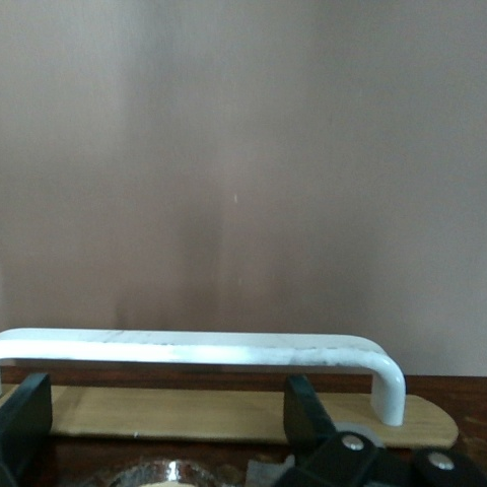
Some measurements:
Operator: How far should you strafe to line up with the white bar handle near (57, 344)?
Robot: 43 mm to the left, roughly.
